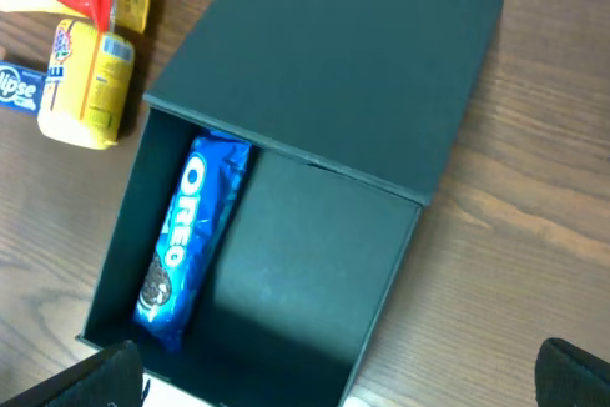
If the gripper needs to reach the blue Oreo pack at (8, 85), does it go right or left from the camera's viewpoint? left
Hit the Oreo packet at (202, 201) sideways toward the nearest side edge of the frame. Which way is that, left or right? left
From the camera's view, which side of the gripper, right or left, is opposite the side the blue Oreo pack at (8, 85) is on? right
